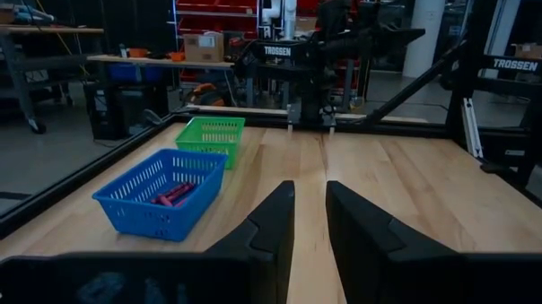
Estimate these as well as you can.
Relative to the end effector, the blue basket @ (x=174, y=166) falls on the left.
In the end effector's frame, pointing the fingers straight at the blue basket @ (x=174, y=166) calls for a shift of 19.4cm left and 13.4cm down.
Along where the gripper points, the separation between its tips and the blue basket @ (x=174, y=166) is 32.6cm.
